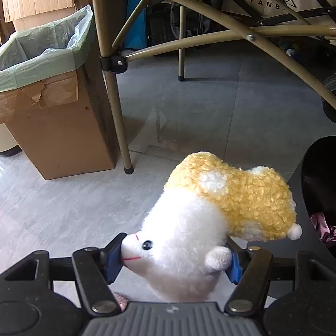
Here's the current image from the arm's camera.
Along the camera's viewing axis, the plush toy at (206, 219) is 5.3 inches out.
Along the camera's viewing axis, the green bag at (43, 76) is 12.9 inches out.
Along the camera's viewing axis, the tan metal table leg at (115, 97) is 15.7 inches out.
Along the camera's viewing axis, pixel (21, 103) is 13.8 inches out.
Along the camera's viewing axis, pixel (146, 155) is 24.4 inches out.
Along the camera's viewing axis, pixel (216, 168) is 6.3 inches out.
